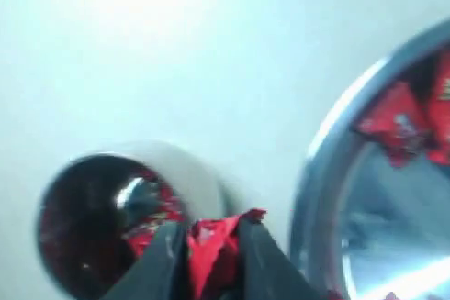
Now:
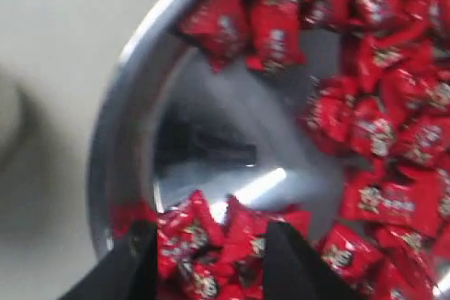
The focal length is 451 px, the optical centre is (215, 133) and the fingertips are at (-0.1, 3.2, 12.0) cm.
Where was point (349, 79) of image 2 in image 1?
out of view
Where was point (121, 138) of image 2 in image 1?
[315, 231]
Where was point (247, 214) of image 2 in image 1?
out of view
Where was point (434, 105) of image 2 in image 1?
out of view
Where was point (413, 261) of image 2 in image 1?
out of view
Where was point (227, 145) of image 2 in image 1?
[415, 240]
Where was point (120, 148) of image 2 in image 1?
[315, 240]
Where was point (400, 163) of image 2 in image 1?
out of view
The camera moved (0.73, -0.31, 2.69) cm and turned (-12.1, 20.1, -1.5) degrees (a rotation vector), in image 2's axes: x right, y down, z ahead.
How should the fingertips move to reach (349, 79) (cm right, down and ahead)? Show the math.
Same point in image 1: out of view, so can't triangulate
Depth by eye ~ 22.3 cm
Right of the camera = (x - centre x) * depth / focal length = (349 - 215) * 22.3 / 451 = 6.6 cm
Down from the camera = (y - centre y) * depth / focal length = (79 - 133) * 22.3 / 451 = -2.7 cm
From the fingertips = (right, down, depth) - fingertips = (6.6, -2.7, 22.3) - (-0.1, 3.2, 12.0) = (6.7, -5.9, 10.3) cm
Between the fingers? no
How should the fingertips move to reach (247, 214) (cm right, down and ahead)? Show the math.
Same point in image 1: out of view, so can't triangulate
Depth by eye ~ 22.0 cm
Right of the camera = (x - centre x) * depth / focal length = (247 - 215) * 22.0 / 451 = 1.6 cm
Down from the camera = (y - centre y) * depth / focal length = (214 - 133) * 22.0 / 451 = 4.0 cm
From the fingertips = (right, down, depth) - fingertips = (1.6, 4.0, 22.0) - (-0.1, 3.2, 12.0) = (1.7, 0.8, 10.0) cm
Between the fingers? no
